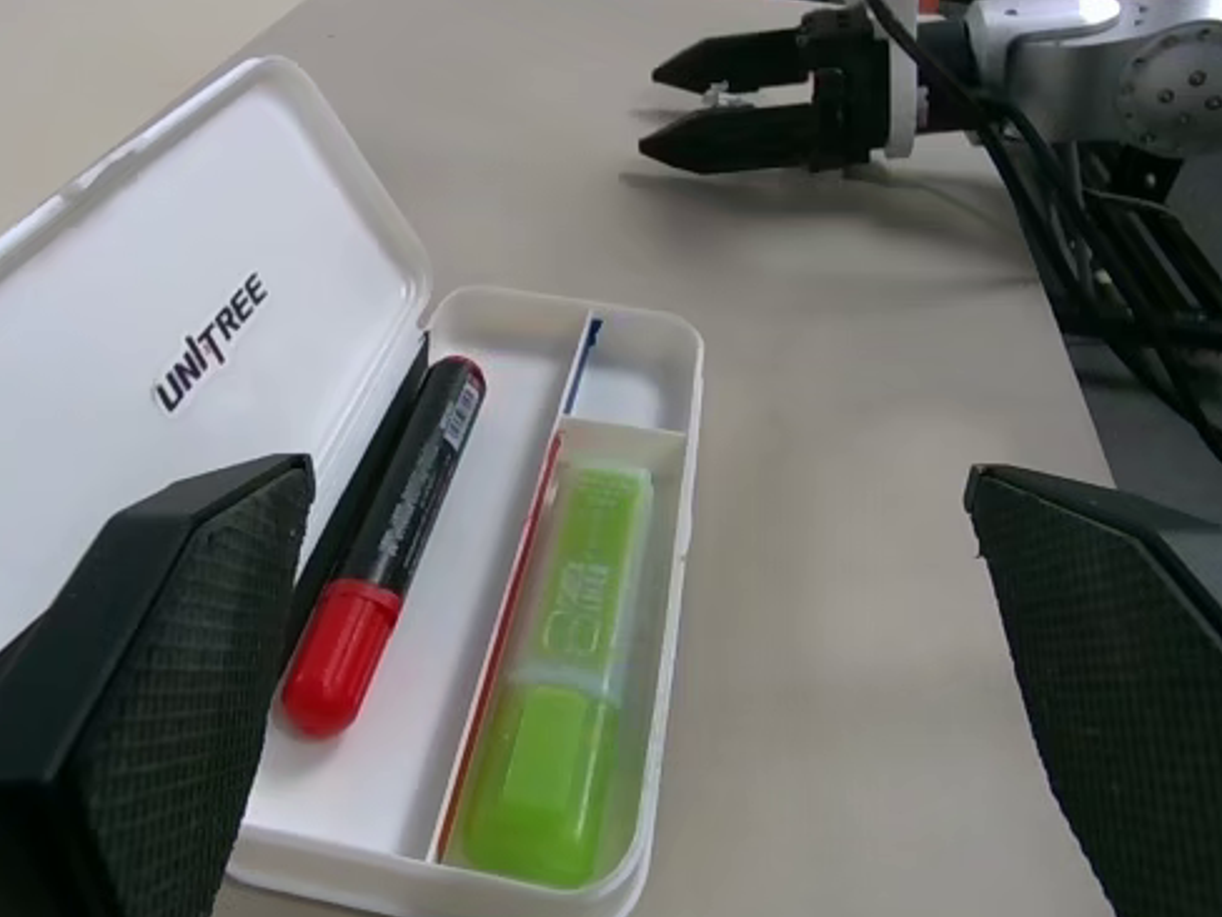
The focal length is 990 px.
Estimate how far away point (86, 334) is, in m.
0.20
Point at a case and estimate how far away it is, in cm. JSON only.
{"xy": [209, 304], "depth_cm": 22.8}
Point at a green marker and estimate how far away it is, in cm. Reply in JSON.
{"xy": [547, 747], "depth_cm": 18.4}
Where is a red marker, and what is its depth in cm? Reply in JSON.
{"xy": [359, 610], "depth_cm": 21.3}
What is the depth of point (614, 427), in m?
0.26
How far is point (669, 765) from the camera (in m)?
0.21
